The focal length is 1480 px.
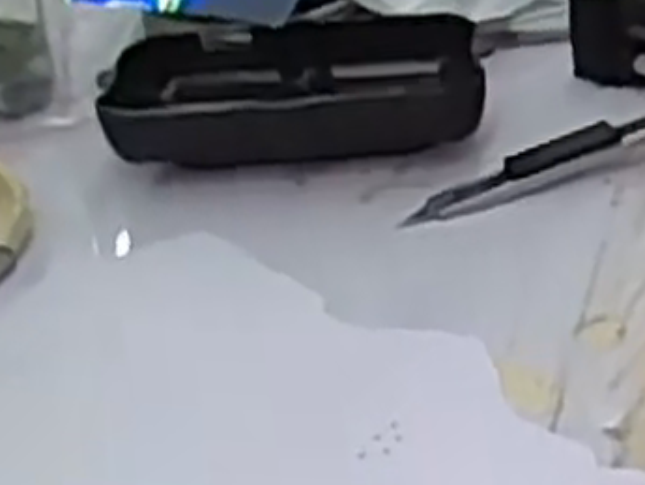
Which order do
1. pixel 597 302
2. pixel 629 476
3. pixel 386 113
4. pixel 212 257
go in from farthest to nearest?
1. pixel 386 113
2. pixel 212 257
3. pixel 597 302
4. pixel 629 476

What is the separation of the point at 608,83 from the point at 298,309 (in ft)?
0.466

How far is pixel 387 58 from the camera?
45.7 centimetres

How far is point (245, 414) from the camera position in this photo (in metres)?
0.344

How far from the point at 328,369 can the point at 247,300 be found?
40 millimetres

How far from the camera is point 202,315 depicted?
14.82 inches

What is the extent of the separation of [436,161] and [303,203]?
0.041 meters

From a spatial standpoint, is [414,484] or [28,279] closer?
[414,484]

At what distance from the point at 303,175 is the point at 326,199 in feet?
0.052

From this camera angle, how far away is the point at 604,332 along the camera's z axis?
0.351 meters

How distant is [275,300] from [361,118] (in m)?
0.081

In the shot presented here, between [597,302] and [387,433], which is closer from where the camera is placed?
[387,433]

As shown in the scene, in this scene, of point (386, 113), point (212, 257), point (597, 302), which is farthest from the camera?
point (386, 113)

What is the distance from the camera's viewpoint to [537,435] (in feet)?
1.042

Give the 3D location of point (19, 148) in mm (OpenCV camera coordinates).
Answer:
(-92, -28, 459)

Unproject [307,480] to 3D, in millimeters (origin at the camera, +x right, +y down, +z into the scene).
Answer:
(-3, 51, 319)

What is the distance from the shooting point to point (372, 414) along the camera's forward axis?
1.079 ft

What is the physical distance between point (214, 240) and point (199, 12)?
0.092m

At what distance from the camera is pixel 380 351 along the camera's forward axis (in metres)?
0.352

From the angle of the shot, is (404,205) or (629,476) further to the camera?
(404,205)

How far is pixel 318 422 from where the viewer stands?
1.094 ft

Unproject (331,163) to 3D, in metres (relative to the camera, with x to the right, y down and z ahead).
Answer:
(0.003, -0.023, 0.431)

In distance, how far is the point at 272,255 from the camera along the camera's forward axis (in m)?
0.392
